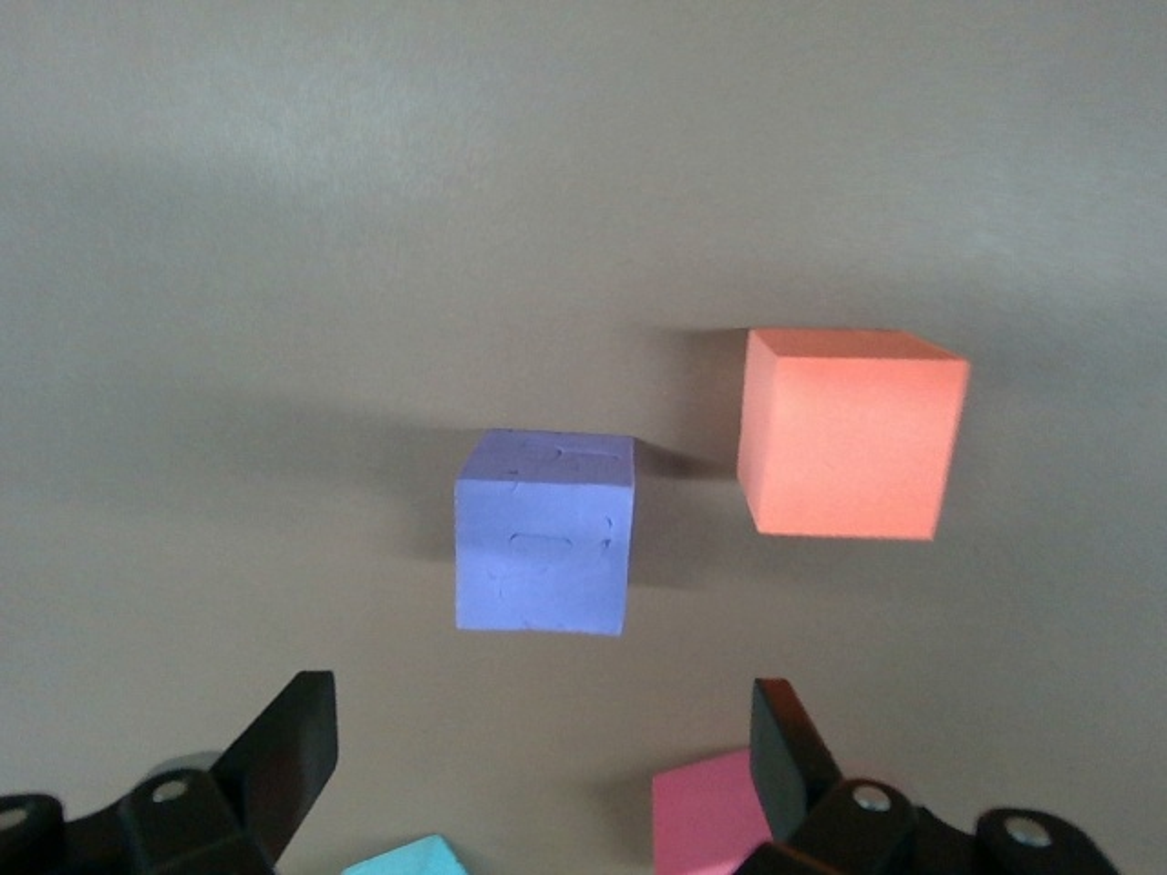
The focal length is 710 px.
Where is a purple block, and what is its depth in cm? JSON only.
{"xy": [540, 496], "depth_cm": 24.3}
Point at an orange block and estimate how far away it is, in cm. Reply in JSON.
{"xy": [848, 411], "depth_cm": 22.6}
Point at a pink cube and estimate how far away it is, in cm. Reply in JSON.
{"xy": [706, 810], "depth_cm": 31.7}
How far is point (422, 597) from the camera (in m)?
0.326
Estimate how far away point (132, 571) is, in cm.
33.2
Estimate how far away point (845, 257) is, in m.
0.269
